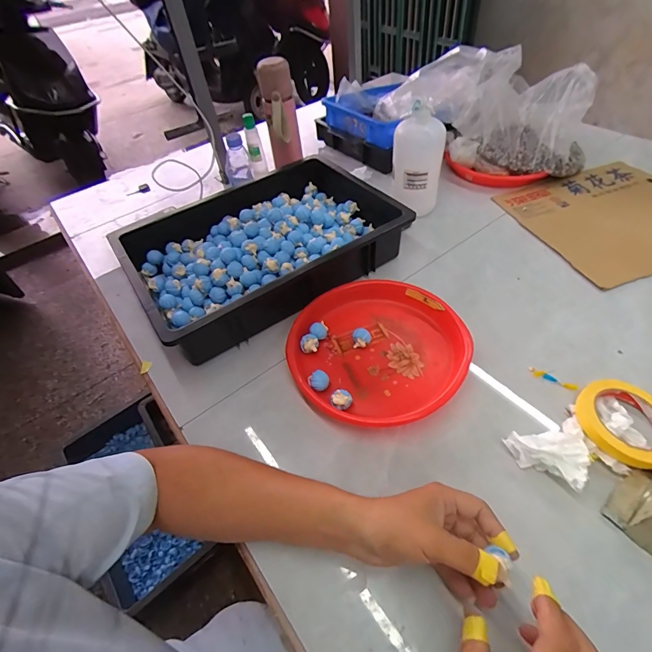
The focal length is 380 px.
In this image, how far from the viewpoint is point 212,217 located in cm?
72.0

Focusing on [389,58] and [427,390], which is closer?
[427,390]

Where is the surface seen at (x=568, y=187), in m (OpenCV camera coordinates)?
(0.503, -0.287, 0.789)

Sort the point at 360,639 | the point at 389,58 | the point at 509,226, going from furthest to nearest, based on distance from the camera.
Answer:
1. the point at 389,58
2. the point at 509,226
3. the point at 360,639

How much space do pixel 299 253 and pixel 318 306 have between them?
0.355ft

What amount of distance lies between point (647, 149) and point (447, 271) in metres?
0.55

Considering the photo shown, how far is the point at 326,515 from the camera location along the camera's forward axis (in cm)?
36.1

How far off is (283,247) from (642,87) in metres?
1.94

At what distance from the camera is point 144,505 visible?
37.9cm

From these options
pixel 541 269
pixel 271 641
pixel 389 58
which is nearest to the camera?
pixel 271 641

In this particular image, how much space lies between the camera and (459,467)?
0.46m

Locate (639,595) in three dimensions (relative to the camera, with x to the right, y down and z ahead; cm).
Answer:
(29.2, 25.2, 35.6)

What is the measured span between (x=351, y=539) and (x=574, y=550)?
23.4 centimetres

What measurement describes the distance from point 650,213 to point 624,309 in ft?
0.91

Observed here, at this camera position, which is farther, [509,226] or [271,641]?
[509,226]

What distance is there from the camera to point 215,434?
52.2cm

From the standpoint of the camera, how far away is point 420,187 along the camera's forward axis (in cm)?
72.2

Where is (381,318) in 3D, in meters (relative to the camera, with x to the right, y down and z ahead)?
(0.088, -0.012, 0.604)

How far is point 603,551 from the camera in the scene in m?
0.38

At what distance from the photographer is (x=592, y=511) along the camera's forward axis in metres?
0.41

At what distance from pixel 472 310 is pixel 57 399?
149.5 centimetres

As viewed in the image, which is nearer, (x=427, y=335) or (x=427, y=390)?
(x=427, y=390)

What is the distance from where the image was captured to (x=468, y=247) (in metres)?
0.71
